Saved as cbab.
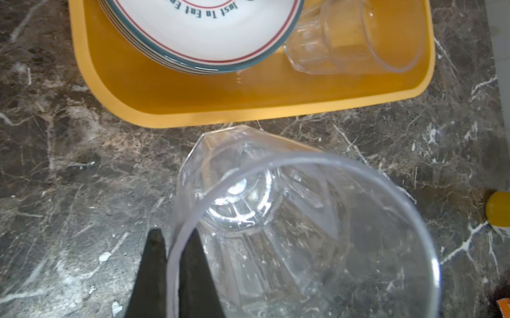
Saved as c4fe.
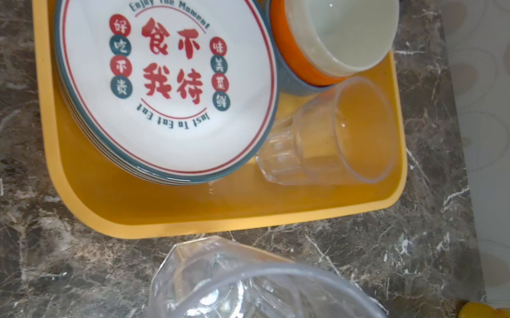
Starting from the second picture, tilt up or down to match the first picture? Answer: down
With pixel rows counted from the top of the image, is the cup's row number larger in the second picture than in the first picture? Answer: yes
